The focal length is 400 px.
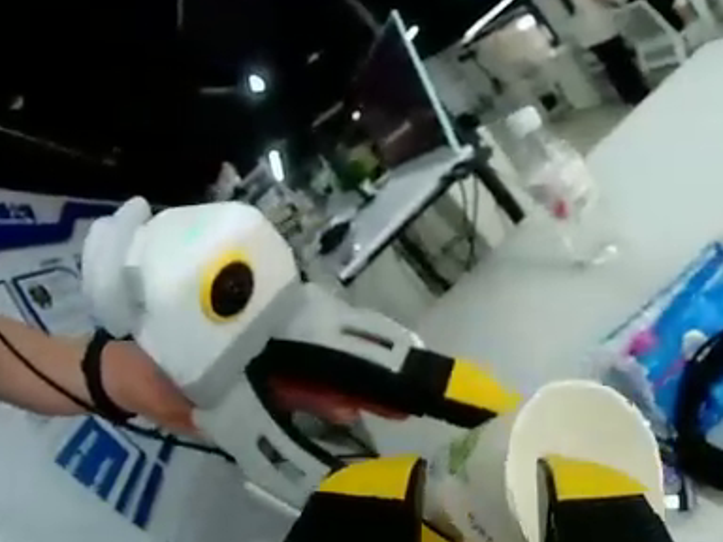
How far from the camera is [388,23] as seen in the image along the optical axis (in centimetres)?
51.6

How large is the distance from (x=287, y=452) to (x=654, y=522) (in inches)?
5.06

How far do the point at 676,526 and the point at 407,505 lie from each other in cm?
17.4

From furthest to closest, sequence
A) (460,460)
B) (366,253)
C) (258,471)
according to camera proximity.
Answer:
(366,253) → (258,471) → (460,460)

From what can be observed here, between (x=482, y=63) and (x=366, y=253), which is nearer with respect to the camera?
(x=366, y=253)

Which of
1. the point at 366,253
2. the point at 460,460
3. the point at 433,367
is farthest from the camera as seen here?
the point at 366,253

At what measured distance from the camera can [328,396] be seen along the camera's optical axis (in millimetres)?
199

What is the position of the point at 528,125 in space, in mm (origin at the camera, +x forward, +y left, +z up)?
(329, -149, 138)

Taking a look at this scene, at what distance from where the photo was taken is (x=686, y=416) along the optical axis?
0.492 feet

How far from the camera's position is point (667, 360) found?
7.25 inches

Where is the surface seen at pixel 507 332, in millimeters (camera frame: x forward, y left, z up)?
(397, -152, -66)

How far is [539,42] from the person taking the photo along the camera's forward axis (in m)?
3.623

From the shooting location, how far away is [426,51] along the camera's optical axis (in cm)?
440.5

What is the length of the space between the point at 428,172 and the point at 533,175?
289mm

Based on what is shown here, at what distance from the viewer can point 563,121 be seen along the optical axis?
145.13 inches

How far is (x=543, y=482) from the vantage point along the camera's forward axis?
8.5cm

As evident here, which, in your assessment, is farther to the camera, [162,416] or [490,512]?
[162,416]

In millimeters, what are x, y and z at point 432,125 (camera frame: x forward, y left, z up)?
(558, -97, 217)

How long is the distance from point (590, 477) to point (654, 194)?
42.8 cm

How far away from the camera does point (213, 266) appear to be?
0.451ft

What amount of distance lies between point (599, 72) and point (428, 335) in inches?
151.01

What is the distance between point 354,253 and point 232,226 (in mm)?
442

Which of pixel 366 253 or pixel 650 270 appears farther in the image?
pixel 366 253
